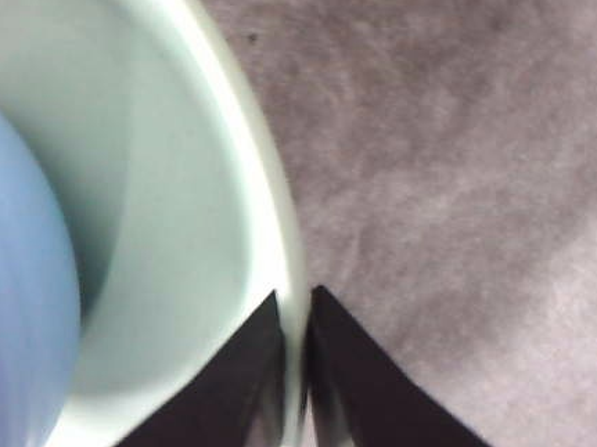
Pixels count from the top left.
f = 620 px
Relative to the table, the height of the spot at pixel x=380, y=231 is 0 millimetres.
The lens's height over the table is 172 millimetres.
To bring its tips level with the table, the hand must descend 68 millimetres.
